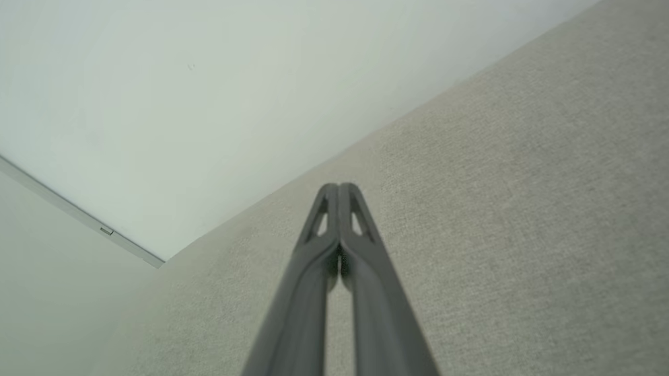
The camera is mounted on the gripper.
What's the distance to pixel (151, 16) from the camera position? Answer in mm. No need to be exact.
593

Distance from camera to pixel (445, 288): does it exceed 600 mm? Write 1 for yes and 0 for no.
0

need distance pixel (25, 22) to pixel (151, 16)
Answer in mm. No need to be exact.
295

Pixel (556, 51) is how far from the camera? Answer in mm. No need to be exact.
334

